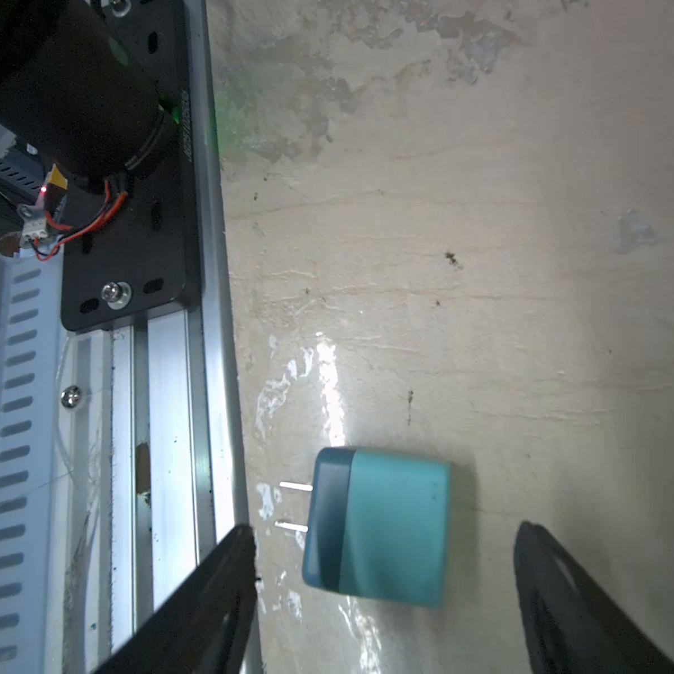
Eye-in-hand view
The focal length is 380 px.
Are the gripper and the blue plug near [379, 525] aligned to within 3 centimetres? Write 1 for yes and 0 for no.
1
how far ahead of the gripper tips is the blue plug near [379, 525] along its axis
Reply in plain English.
The axial distance from the jaws to the blue plug near [379, 525] is 1.9 centimetres.
